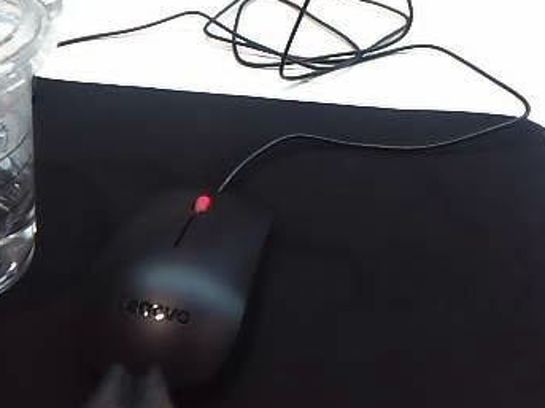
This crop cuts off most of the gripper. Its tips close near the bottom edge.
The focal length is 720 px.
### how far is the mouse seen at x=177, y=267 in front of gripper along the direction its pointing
approx. 13 cm

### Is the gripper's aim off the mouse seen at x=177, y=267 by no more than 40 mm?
no

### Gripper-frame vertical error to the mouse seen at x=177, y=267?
10 cm down

